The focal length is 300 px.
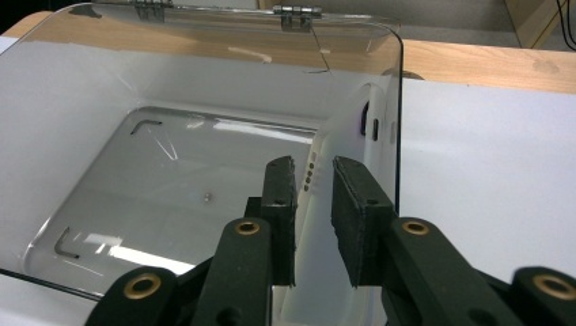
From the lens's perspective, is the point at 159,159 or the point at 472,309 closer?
the point at 472,309

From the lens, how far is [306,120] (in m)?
0.26

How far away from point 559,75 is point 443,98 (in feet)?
0.48

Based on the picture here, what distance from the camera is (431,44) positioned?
346mm

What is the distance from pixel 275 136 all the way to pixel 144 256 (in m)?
0.13

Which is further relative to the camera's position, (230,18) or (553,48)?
(553,48)

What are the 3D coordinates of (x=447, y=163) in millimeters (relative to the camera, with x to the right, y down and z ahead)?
(125, 1, 229)

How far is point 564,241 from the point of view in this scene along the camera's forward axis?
190 millimetres

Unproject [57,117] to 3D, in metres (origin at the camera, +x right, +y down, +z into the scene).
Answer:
(-0.167, -0.033, 0.213)

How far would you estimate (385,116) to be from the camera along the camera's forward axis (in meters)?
0.16

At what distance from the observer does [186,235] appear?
0.677 ft

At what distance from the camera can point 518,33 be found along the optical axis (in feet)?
4.18

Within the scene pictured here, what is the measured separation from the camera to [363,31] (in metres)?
0.18

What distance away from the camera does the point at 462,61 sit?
12.78 inches

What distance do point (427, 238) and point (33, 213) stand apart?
254 mm

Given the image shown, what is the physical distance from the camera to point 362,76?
0.20 meters

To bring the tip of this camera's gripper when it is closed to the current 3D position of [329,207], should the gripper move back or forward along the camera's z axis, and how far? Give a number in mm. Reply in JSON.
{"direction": "forward", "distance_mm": 98}

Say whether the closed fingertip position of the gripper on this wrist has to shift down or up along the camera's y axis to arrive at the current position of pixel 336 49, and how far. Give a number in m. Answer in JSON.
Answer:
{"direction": "up", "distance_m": 0.080}

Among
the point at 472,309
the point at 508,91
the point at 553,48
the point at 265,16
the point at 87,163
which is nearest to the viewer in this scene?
the point at 472,309

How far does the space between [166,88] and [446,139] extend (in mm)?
264

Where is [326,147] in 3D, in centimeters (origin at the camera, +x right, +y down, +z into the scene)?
(3.2, -1.2, 24.0)

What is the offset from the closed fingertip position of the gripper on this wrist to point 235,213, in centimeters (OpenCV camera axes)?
(-4.6, 3.1, 10.1)

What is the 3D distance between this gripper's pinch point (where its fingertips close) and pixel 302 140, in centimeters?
13.8

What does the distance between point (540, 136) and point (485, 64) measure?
0.12 metres

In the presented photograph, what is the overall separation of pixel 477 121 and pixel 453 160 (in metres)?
0.05

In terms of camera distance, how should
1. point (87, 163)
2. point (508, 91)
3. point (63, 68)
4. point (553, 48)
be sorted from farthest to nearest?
point (553, 48), point (508, 91), point (87, 163), point (63, 68)

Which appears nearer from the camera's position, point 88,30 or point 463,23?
point 88,30
